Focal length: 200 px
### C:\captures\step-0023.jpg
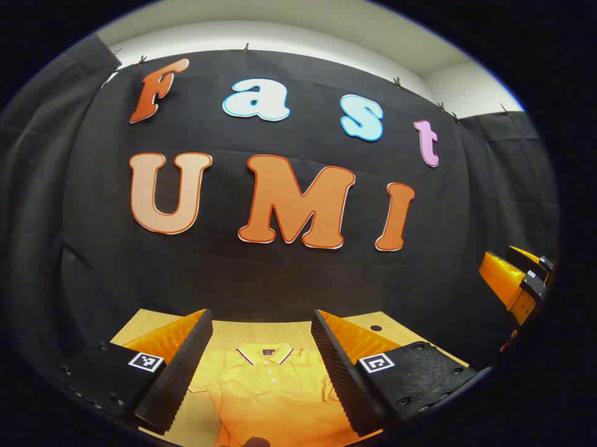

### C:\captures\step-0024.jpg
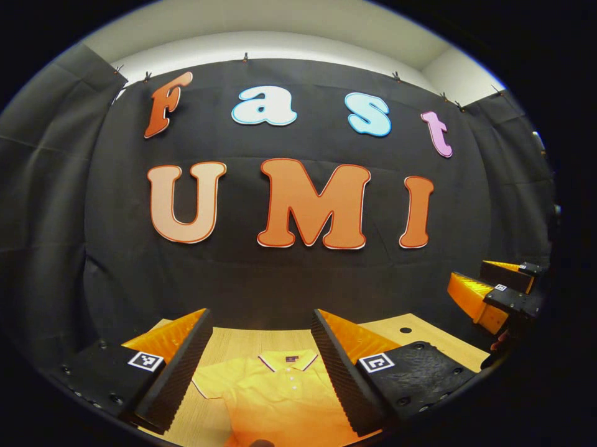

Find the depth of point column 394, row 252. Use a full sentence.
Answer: Point column 394, row 252 lies at roughly 0.714m from the camera.
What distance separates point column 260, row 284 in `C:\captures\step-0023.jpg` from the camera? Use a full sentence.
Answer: The depth of point column 260, row 284 in `C:\captures\step-0023.jpg` is 0.679m.
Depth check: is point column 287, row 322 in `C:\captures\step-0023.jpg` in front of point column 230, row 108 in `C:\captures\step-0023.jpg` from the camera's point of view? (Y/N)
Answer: N
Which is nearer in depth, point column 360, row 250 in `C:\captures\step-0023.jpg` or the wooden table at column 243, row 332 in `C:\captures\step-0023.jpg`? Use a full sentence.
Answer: When point column 360, row 250 in `C:\captures\step-0023.jpg` and the wooden table at column 243, row 332 in `C:\captures\step-0023.jpg` are compared by distance to the camera, the closer is the wooden table at column 243, row 332 in `C:\captures\step-0023.jpg`.
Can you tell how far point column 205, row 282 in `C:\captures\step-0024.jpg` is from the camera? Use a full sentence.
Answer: From the look of it, point column 205, row 282 in `C:\captures\step-0024.jpg` is 0.629m from the camera.
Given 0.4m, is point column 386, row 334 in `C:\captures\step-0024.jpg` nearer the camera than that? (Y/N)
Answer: N
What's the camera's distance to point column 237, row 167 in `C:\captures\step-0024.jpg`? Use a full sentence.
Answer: The estimated depth of point column 237, row 167 in `C:\captures\step-0024.jpg` from the camera is 0.609m.
